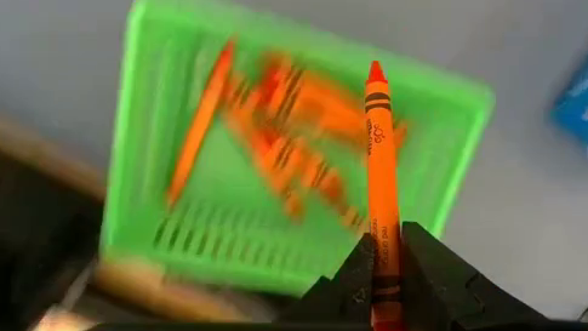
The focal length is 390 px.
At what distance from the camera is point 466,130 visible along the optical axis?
0.176 m

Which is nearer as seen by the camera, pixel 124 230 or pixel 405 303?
pixel 405 303

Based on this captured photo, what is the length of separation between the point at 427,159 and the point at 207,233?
0.123m

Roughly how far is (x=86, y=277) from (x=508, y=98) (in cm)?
26.4

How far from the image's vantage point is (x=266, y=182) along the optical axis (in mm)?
232

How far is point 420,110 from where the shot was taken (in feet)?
0.699

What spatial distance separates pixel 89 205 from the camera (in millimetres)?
224

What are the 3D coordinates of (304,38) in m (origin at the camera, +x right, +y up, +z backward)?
(0.006, 0.069, -0.215)

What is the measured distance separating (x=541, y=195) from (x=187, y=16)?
248 millimetres

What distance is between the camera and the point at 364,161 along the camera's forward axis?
0.751ft

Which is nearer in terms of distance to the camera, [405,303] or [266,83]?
[405,303]

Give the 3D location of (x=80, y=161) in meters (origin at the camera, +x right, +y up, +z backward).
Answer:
(-0.117, 0.002, -0.228)

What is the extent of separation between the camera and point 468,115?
0.574 ft

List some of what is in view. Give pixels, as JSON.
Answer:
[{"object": "orange crayon", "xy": [380, 161]}]

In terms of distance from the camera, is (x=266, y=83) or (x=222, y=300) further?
(x=222, y=300)

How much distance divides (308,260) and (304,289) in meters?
0.018

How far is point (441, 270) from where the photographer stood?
7.3cm

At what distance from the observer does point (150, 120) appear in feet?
0.608
